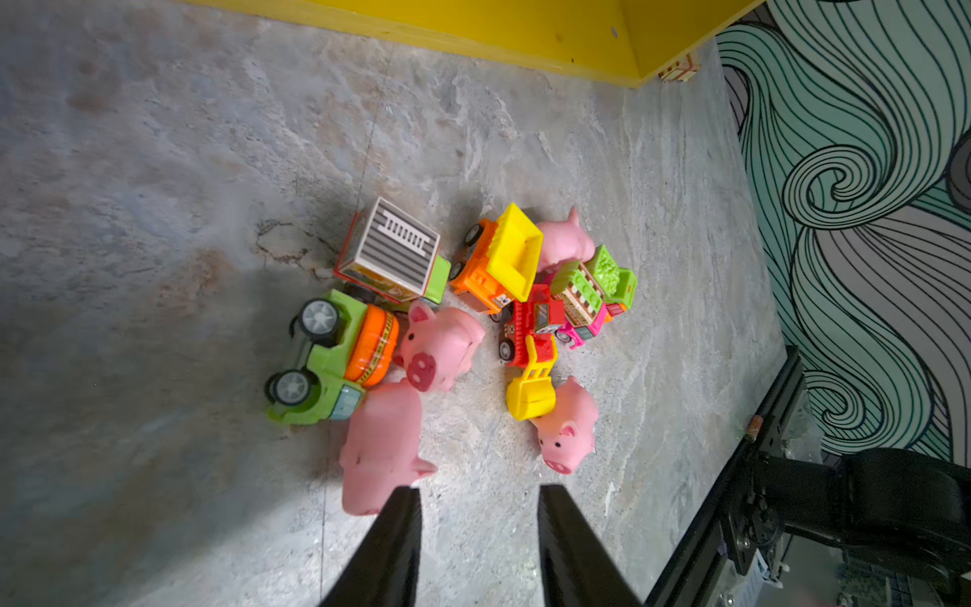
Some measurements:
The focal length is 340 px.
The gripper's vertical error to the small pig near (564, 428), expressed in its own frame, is 0.05m down.
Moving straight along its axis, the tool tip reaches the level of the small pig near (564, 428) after 0.07m.
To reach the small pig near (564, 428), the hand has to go right.
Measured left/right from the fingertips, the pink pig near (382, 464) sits 0.04m to the left.
